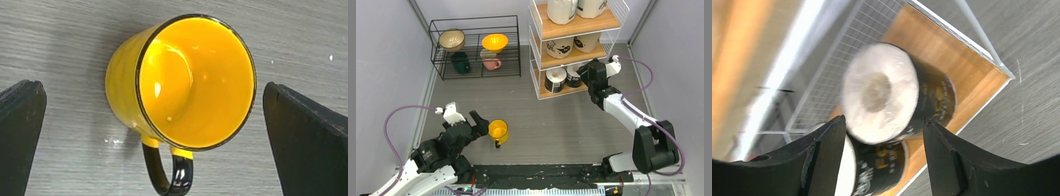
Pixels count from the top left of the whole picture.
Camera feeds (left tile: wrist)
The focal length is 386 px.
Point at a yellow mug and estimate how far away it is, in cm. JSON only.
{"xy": [195, 79], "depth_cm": 32.4}
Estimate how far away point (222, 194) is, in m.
0.34
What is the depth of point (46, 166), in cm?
28.4
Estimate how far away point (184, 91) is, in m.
0.33
